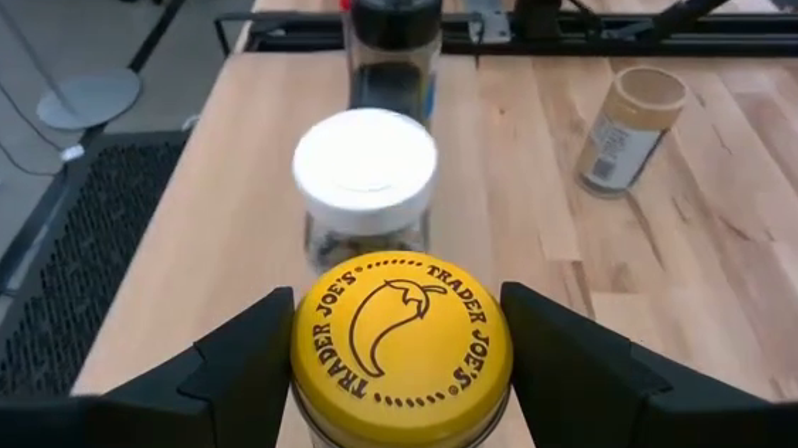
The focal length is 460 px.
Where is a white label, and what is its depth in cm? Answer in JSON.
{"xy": [622, 143], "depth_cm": 40.6}
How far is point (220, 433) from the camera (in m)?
0.061
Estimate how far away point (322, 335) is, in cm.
9.9
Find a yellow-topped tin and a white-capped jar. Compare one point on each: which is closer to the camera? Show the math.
Yellow-topped tin: at (403, 342), depth ≈ 9.7 cm
White-capped jar: at (364, 153), depth ≈ 14.5 cm
Depths: 9.7 < 14.5
Closer to the camera: yellow-topped tin
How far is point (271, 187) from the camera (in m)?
0.288
